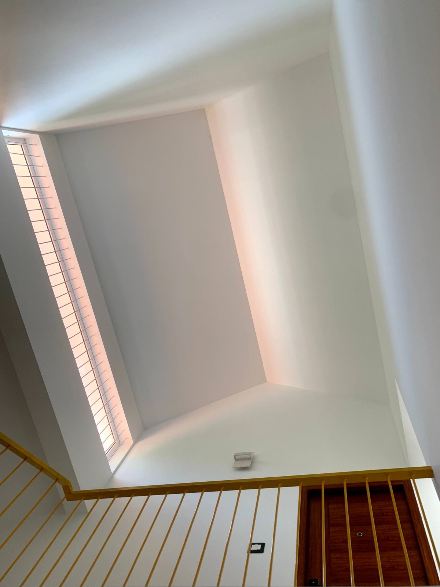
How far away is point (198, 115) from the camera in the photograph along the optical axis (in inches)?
189

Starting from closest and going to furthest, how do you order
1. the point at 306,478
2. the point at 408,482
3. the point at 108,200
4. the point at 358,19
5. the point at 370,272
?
1. the point at 358,19
2. the point at 306,478
3. the point at 408,482
4. the point at 370,272
5. the point at 108,200

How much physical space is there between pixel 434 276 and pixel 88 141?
3.87 metres

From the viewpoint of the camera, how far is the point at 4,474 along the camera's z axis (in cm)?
330

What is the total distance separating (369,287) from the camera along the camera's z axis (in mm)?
3871

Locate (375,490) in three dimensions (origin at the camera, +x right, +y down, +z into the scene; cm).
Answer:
(95, 120, 313)

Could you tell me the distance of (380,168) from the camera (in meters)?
2.06

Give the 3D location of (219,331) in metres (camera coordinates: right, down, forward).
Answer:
(-0.01, 0.38, 5.13)

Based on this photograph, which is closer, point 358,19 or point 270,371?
point 358,19

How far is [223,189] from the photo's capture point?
16.3 feet

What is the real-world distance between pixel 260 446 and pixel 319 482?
1893mm

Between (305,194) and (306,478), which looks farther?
(305,194)

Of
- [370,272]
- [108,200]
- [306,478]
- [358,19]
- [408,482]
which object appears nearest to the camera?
[358,19]

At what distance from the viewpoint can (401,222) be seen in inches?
69.2

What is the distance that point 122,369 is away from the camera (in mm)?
4840

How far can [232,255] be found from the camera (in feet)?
16.7

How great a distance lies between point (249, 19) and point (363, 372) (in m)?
2.86

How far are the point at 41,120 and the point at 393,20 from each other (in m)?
3.08

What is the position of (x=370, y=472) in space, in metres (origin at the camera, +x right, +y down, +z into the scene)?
(0.66, 0.79, 2.25)

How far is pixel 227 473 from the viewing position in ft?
12.5

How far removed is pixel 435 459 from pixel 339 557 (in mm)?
1045

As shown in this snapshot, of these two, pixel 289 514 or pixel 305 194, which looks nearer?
pixel 289 514

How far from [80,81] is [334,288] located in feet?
8.00
